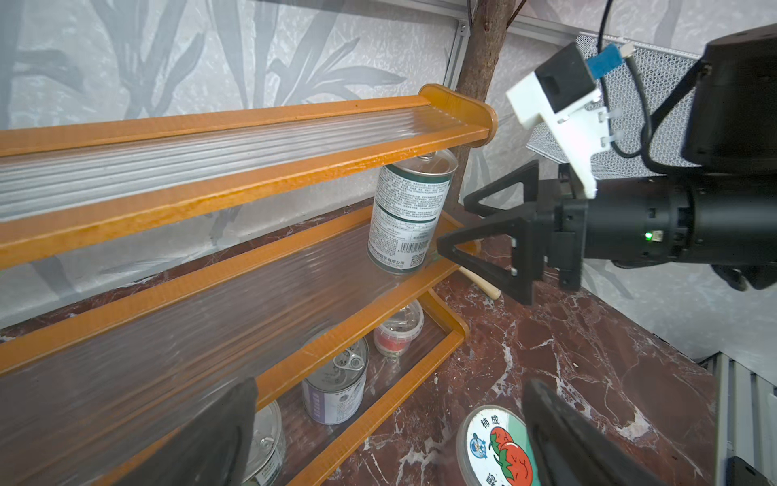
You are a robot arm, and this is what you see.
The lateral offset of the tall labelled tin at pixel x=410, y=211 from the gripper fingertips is 2.2 cm right.
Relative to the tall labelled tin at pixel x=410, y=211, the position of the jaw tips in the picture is lower.
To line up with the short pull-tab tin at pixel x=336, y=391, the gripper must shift left.
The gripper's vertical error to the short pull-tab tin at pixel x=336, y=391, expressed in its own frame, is 15.4 cm down.
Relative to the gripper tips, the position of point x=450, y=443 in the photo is lower.
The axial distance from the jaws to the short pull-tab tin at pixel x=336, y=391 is 11.4 cm.
